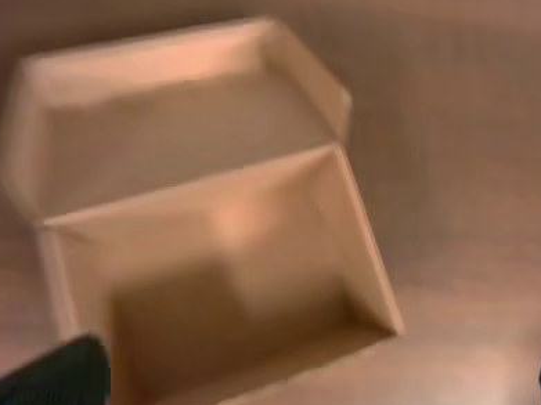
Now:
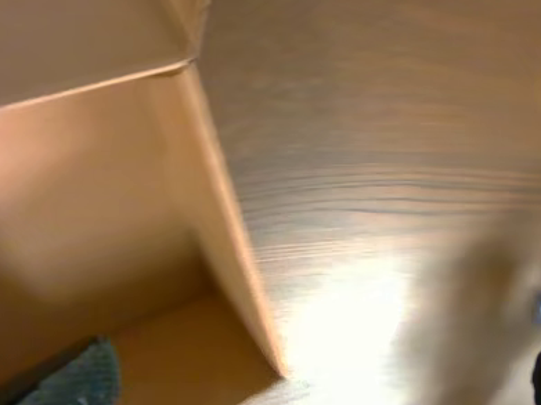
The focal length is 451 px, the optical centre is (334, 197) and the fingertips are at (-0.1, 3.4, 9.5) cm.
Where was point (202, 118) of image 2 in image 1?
[353, 187]
